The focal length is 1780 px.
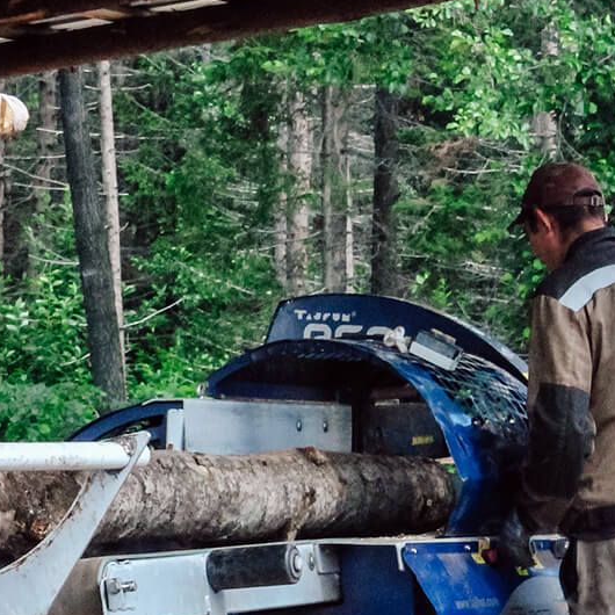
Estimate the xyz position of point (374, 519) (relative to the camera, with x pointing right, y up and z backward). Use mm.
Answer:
(251, -796, -6668)

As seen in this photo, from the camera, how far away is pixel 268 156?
78.5 ft

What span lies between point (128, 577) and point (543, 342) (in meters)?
1.55

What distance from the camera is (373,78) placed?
65.1ft

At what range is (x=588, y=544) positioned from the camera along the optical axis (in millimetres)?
5778

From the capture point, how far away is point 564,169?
20.1ft

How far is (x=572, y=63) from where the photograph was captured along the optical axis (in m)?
17.6

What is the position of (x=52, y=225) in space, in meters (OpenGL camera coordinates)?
(-4.01, 1.29, -28.17)

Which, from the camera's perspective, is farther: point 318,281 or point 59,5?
point 318,281

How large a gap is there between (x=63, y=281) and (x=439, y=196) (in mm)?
5606

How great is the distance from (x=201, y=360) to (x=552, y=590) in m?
17.6

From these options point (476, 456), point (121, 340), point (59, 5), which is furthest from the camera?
point (121, 340)

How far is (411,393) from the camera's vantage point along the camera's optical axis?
23.5 feet

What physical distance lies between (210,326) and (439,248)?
3.92 m

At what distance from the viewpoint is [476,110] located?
1775 cm

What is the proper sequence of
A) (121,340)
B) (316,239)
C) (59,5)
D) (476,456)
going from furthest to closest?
(316,239) > (121,340) > (59,5) > (476,456)

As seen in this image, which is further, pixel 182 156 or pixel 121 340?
pixel 182 156

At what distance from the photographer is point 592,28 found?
57.4 ft

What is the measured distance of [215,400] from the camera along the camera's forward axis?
263 inches

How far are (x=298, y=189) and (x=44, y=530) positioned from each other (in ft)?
64.1

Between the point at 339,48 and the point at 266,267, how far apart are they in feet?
19.1

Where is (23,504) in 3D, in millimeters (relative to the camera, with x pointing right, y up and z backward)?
(-872, -604, -5470)

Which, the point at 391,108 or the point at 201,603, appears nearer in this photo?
the point at 201,603
